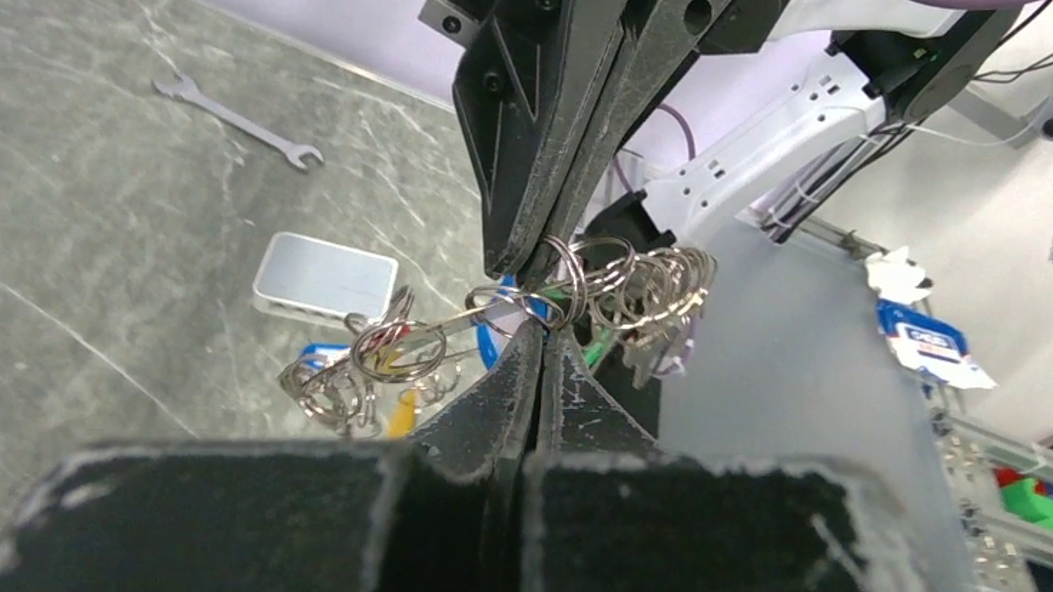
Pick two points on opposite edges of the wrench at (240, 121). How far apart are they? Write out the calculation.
Real size: about 14.6 cm
Edge pixels: (170, 83), (304, 157)
Size in the image = sqrt((304 - 170)^2 + (157 - 83)^2) = 153 px
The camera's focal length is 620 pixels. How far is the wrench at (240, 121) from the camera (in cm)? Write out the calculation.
Depth = focal length * real size / size in the image = 620 * 14.6 / 153 = 59.2 cm
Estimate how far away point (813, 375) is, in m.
0.717
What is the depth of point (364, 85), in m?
0.710
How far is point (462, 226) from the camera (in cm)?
64.0
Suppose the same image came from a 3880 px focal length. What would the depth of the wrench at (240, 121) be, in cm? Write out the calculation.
Depth = focal length * real size / size in the image = 3880 * 14.6 / 153 = 370.2 cm
